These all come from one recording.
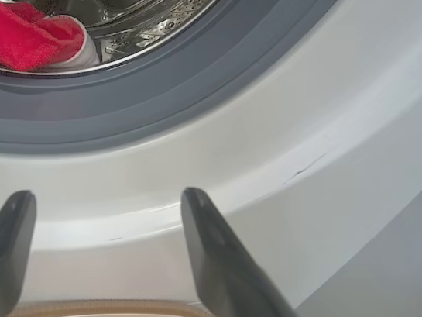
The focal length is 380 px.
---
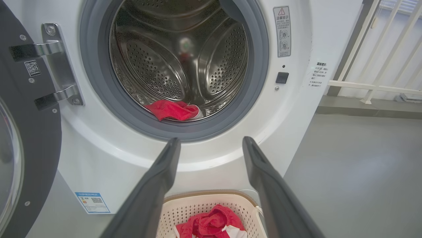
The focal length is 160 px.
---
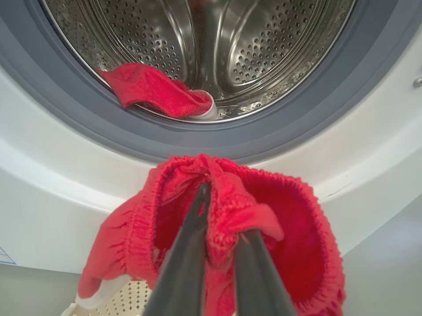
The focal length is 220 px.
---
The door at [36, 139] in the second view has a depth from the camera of 228 mm.
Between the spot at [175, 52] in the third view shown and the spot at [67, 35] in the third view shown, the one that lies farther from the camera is the spot at [175, 52] in the third view shown.
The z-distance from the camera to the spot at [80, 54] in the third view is 232 mm.
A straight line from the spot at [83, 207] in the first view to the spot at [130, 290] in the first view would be 112 mm long.
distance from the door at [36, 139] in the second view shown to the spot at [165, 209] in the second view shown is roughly 327 mm
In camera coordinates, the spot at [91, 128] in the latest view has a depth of 205 mm.
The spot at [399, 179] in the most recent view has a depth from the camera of 219 mm.
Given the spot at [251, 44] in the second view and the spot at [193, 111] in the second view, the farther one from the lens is the spot at [193, 111] in the second view.
